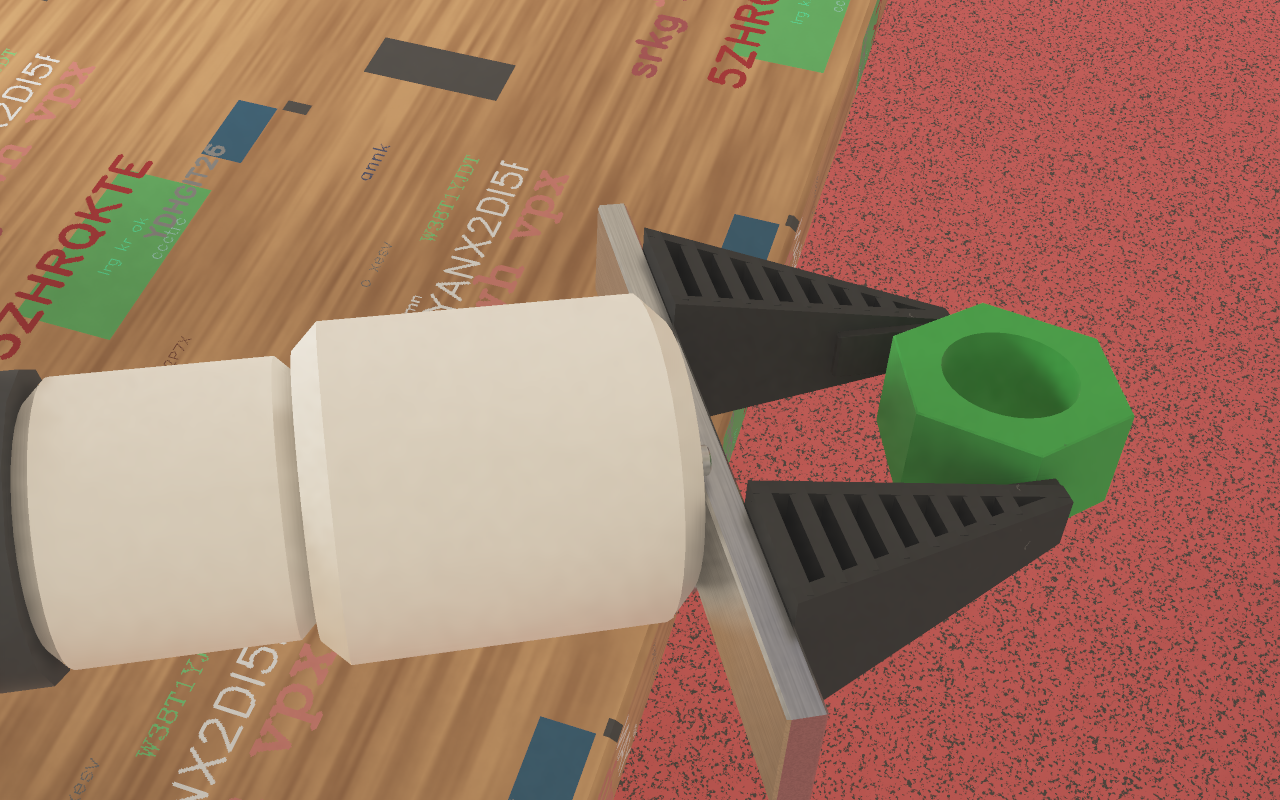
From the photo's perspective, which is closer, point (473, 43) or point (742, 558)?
point (742, 558)

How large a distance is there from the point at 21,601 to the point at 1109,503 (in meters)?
1.016

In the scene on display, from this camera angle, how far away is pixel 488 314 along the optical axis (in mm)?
225

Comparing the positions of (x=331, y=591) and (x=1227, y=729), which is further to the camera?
(x=1227, y=729)

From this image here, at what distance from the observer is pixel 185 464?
204mm

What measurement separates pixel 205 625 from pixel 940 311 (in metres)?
0.148

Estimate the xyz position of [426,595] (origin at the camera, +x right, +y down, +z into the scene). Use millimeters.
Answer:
(-32, 30, 210)

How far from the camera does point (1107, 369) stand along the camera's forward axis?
0.819ft

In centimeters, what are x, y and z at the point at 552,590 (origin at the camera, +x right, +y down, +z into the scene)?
(-1.4, 3.0, 21.5)

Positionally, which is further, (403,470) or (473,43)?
(473,43)

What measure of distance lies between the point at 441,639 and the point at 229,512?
0.039m

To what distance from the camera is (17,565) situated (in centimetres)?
20.2

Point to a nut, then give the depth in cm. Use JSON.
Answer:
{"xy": [1005, 383], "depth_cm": 26.4}

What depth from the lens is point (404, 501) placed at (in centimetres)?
20.4

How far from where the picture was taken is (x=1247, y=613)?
1.047 m

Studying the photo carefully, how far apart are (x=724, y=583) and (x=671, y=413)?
0.027m

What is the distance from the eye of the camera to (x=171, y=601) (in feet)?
0.676

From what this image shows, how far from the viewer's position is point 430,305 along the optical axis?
0.414 meters
